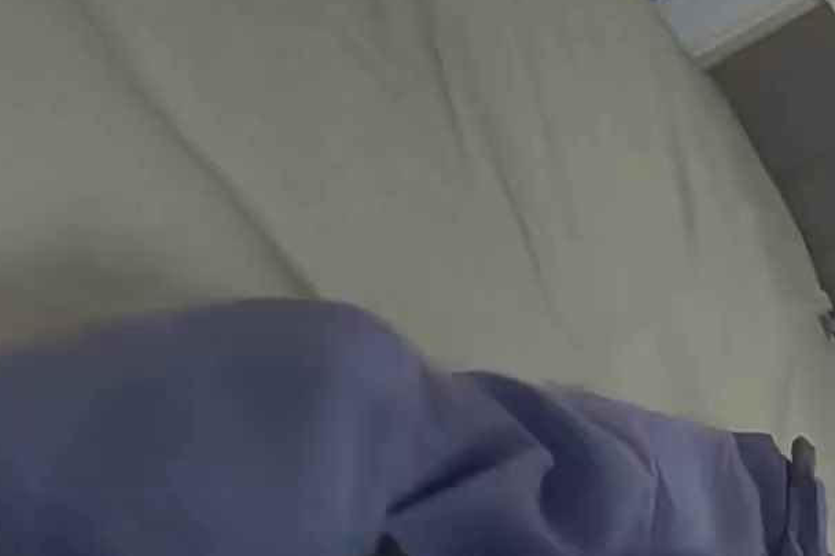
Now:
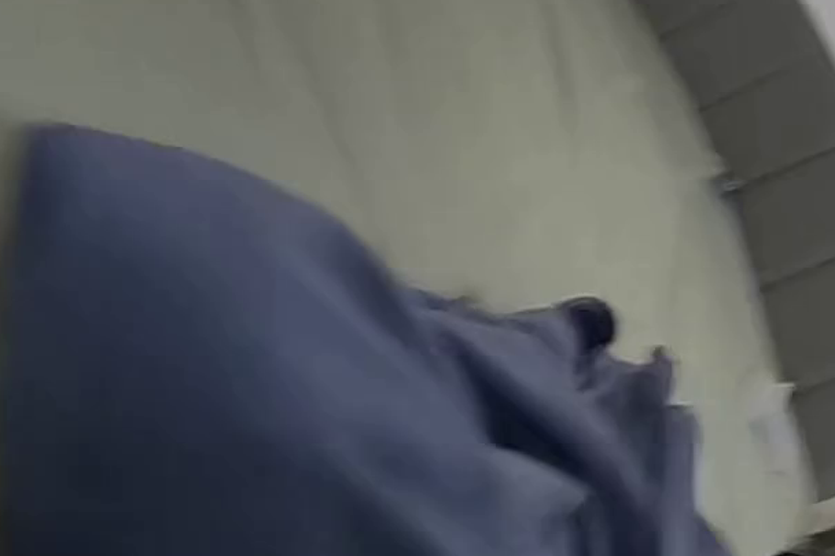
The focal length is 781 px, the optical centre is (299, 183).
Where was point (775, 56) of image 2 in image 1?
out of view
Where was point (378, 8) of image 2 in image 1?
[542, 145]
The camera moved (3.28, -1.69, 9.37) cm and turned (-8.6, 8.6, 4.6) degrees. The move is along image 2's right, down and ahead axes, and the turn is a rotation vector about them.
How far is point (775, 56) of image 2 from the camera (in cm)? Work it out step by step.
In image 1: out of view, so can't triangulate
Depth: about 113.7 cm
